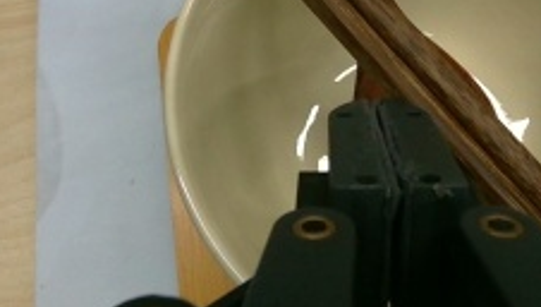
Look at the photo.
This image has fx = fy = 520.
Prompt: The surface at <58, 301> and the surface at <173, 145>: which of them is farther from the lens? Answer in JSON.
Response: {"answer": "surface at <58, 301>"}

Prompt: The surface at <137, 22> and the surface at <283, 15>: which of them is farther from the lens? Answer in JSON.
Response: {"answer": "surface at <137, 22>"}

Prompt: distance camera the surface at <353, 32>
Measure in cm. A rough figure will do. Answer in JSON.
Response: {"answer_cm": 10}

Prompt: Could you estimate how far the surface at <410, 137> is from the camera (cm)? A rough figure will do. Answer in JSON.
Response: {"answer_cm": 9}

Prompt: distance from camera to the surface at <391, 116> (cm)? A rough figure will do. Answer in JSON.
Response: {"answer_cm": 10}

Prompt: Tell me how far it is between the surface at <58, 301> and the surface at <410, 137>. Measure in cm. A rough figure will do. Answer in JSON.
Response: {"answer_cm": 13}

